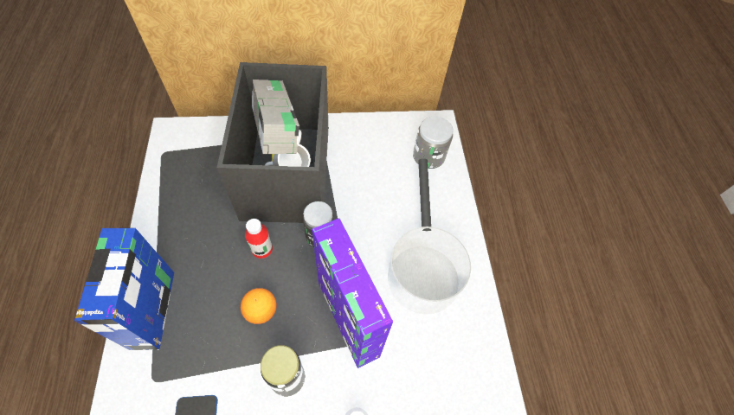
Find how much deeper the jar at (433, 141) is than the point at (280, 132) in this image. 20.0 cm
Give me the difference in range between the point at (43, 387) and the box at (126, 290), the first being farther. 75.5 cm
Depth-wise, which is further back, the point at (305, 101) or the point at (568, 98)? The point at (568, 98)
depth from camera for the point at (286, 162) 101.6 cm
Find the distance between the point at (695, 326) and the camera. 174.4 cm
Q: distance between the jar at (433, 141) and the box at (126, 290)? 72.0 cm
